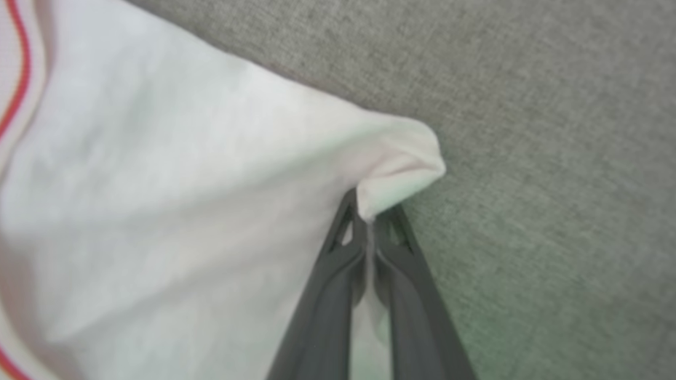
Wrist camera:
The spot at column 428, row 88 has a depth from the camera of 3.4 in.
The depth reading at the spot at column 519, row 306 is 3.8 in.
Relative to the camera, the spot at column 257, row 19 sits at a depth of 3.3 in.
